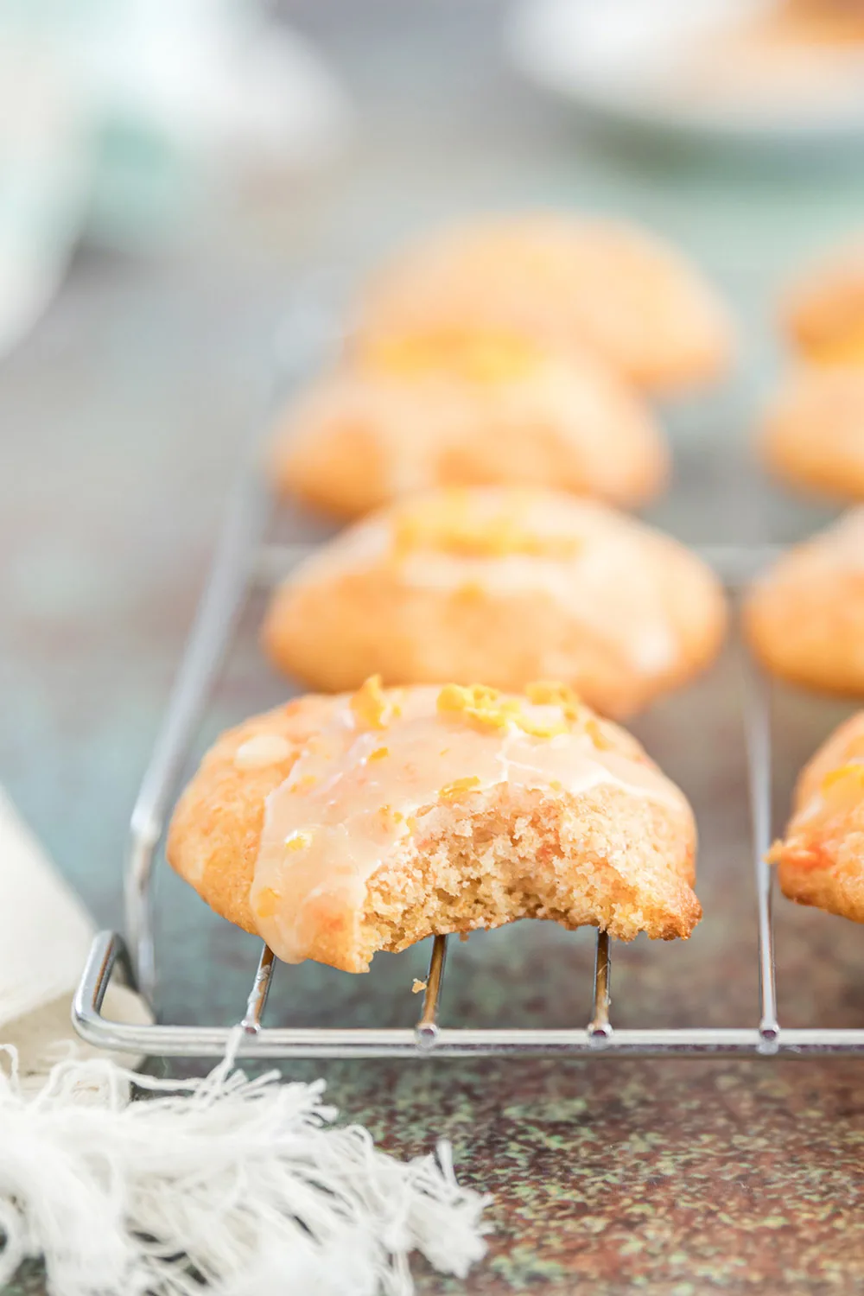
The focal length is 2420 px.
Estimate how far from the lens the glazed cookie near [433, 823] is. Use inches.
=> ~12.2 in.
What would the blurred cookie in background near [500, 600] measure tip to tip (inches)?
=> ~2.7 in.
I'm wondering how far the glazed cookie near [433, 823] is from the blurred cookie in background near [500, 600]. Use inches.
=> ~2.6 in.
